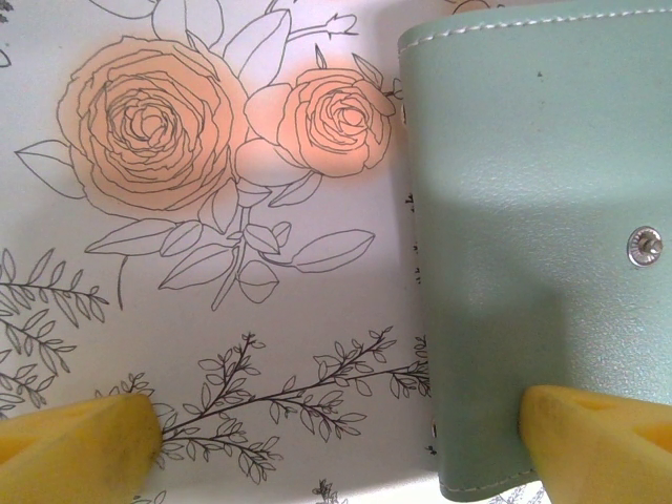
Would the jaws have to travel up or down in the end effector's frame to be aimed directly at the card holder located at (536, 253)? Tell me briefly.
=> Go up.
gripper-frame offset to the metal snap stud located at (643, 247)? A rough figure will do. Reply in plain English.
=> 6 centimetres right, 3 centimetres up and 1 centimetre forward in the gripper frame.
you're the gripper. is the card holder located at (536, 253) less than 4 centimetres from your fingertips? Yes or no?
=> no
